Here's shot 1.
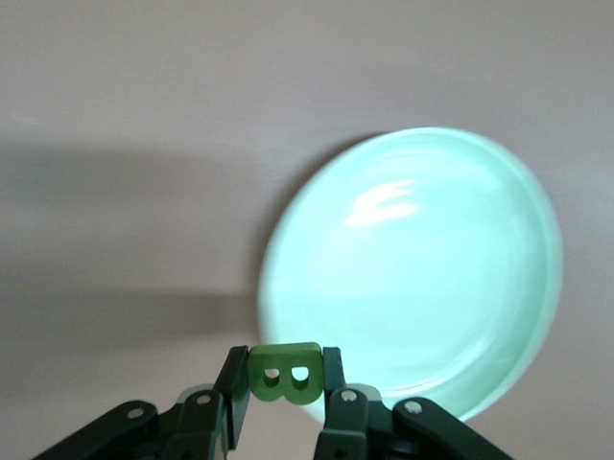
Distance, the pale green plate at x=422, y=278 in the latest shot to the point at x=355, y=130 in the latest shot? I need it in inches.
4.2
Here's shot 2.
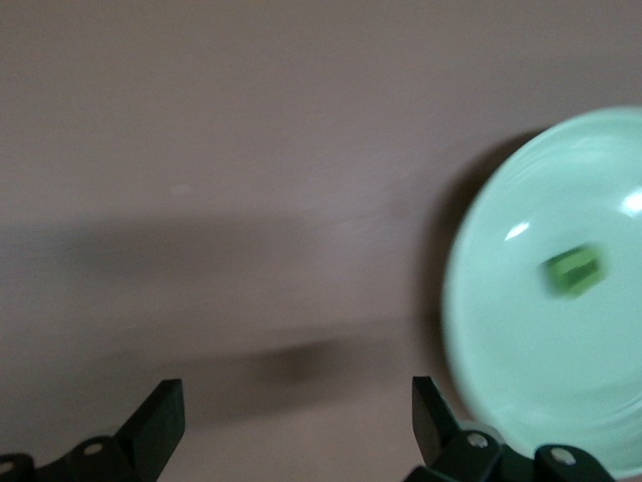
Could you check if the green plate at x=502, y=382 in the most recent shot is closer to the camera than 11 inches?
Yes.
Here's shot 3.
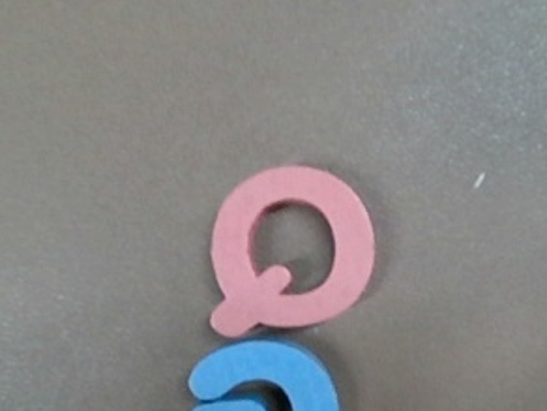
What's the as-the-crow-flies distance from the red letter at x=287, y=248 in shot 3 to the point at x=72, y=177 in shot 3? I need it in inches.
1.9
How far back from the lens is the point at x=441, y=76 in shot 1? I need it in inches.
9.3
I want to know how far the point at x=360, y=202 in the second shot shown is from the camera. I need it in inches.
8.3
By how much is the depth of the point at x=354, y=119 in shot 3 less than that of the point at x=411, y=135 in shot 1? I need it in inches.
2.5
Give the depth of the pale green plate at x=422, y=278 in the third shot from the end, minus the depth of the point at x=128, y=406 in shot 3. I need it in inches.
3.7
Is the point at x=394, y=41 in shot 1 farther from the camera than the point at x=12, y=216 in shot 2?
Yes.
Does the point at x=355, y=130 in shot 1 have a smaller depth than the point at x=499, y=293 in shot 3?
No.
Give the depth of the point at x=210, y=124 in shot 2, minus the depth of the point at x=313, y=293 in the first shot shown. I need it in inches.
-1.2
